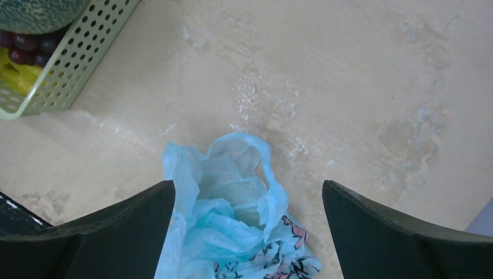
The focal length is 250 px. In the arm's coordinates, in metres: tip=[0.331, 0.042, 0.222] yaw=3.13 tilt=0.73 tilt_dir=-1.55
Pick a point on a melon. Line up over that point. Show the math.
Melon: at (29, 17)
Spot straight below the gripper: (253, 150)
Error right in the picture ≈ -0.186 m
Error up in the picture ≈ 0.127 m
Picture right, in the arm's axes = (cos(yaw), sin(yaw)) = (cos(3.13), sin(3.13)) = (-1.000, 0.012)
Picture up, in the arm's axes = (-sin(yaw), cos(yaw)) = (-0.012, -1.000)
Move = error right × picture right + error up × picture up = -0.186 × (-1.000, 0.012) + 0.127 × (-0.012, -1.000) = (0.184, -0.129) m
Target = tip + move = (0.331, 0.042) + (0.184, -0.129) = (0.515, -0.087) m
Distance to move = √(0.184² + (-0.129)²) = 0.225 m
Lined up before the move (within 0.02 m)? 0.225 ≥ 0.02, so no
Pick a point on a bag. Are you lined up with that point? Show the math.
Bag: at (235, 236)
Spot straight below the gripper: (253, 150)
Error right in the picture ≈ -0.023 m
Error up in the picture ≈ -0.106 m
Picture right, in the arm's axes = (cos(yaw), sin(yaw)) = (cos(3.13), sin(3.13)) = (-1.000, 0.012)
Picture up, in the arm's axes = (-sin(yaw), cos(yaw)) = (-0.012, -1.000)
Move = error right × picture right + error up × picture up = -0.023 × (-1.000, 0.012) + (-0.106) × (-0.012, -1.000) = (0.024, 0.106) m
Target = tip + move = (0.331, 0.042) + (0.024, 0.106) = (0.355, 0.148) m
Distance to move = √(0.024² + 0.106²) = 0.109 m
Lined up (within 0.02 m)? 0.109 ≥ 0.02, so no
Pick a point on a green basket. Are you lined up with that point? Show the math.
Green basket: at (95, 29)
Spot straight below the gripper: (253, 150)
Error right in the picture ≈ -0.190 m
Error up in the picture ≈ 0.149 m
Picture right, in the arm's axes = (cos(yaw), sin(yaw)) = (cos(3.13), sin(3.13)) = (-1.000, 0.012)
Picture up, in the arm's axes = (-sin(yaw), cos(yaw)) = (-0.012, -1.000)
Move = error right × picture right + error up × picture up = -0.190 × (-1.000, 0.012) + 0.149 × (-0.012, -1.000) = (0.188, -0.151) m
Target = tip + move = (0.331, 0.042) + (0.188, -0.151) = (0.519, -0.109) m
Distance to move = √(0.188² + (-0.151)²) = 0.241 m
Lined up (within 0.02 m)? 0.241 ≥ 0.02, so no
